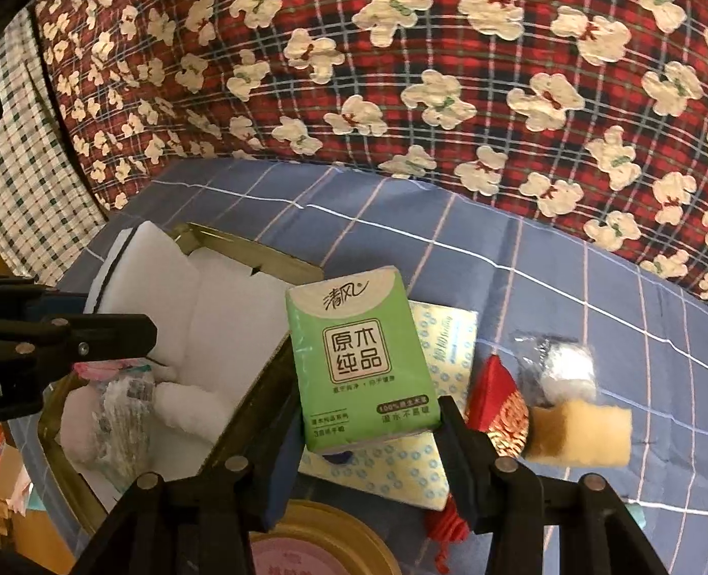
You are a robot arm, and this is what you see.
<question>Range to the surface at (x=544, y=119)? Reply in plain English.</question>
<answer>Seen from the camera, the surface at (x=544, y=119) lies at a depth of 9.4 inches.</answer>
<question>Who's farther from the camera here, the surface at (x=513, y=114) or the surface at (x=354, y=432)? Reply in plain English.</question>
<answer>Comparing the surface at (x=513, y=114) with the surface at (x=354, y=432), the object at greater depth is the surface at (x=513, y=114).</answer>
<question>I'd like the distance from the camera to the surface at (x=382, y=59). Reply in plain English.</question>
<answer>Relative to the camera, the surface at (x=382, y=59) sits at a depth of 10.2 inches.</answer>
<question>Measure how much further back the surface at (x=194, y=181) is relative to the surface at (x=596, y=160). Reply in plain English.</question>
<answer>Depth-wise, the surface at (x=194, y=181) exceeds the surface at (x=596, y=160) by 8.6 inches.</answer>
